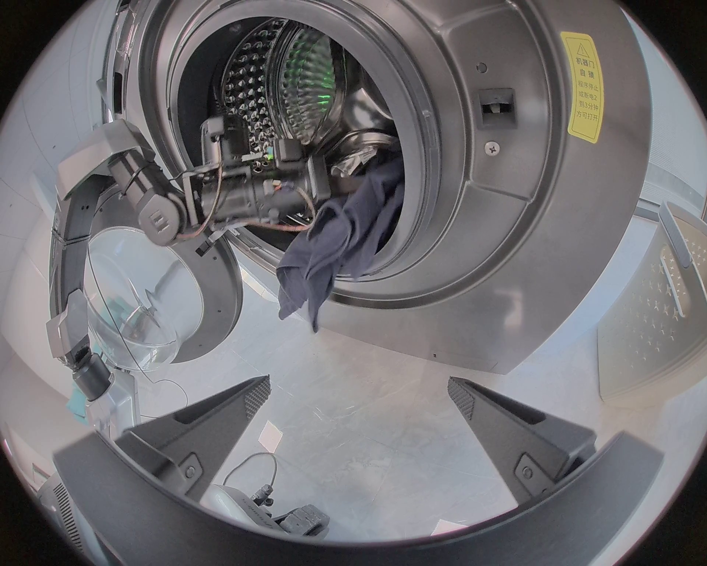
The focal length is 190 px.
Question: How much farther than the spot at (466, 171) is the spot at (295, 123) from the camera? Answer in metres. No need to be exact.
Answer: 0.28

Question: How much farther than the spot at (379, 302) is the spot at (407, 356) from the camera? Answer in metres. No need to be exact.
Answer: 0.18

Question: How much farther than the spot at (406, 270) is the spot at (255, 238) from the camera? Answer in metres. No need to be exact.
Answer: 0.10

Question: Next, the distance between the spot at (516, 338) and the spot at (379, 302). Answer in metres. No need to be exact.
Answer: 0.19

Question: Taking 0.41m as the threshold, is the spot at (516, 338) beyond it from the camera? (Y/N)
Answer: N

Question: Distance between the spot at (466, 171) and the spot at (407, 356) please
Answer in metres. No need to be exact.
Answer: 0.46

